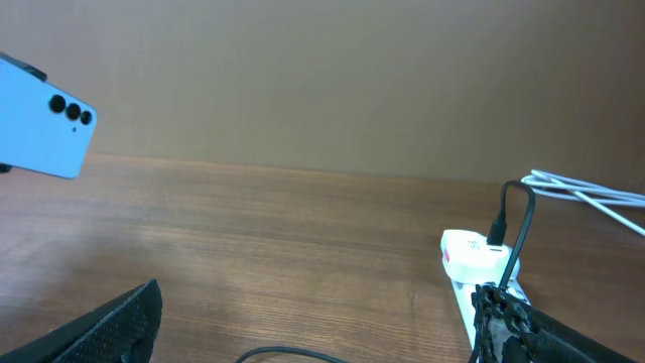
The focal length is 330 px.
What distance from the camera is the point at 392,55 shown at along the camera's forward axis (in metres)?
0.55

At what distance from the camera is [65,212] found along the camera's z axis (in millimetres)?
479

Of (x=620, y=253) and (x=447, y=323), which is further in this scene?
(x=620, y=253)

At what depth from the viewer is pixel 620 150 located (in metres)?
0.57

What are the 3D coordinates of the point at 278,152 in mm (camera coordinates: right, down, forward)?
(-80, -55, 643)

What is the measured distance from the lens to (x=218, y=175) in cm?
60.6

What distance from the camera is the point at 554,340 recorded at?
64 mm

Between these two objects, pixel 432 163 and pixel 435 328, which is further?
pixel 432 163

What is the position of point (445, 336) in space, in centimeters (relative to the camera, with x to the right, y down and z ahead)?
(12.0, 14.7, 30.7)

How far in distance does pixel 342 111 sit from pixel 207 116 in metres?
0.26

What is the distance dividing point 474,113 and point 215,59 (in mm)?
468

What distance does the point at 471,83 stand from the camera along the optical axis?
55.1cm

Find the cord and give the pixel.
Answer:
[590, 192]

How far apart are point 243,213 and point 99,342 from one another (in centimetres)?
43.2

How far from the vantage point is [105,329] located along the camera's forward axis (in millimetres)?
70

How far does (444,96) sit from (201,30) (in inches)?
17.21

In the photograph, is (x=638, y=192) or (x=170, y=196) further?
(x=638, y=192)

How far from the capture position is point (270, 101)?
60.1 centimetres
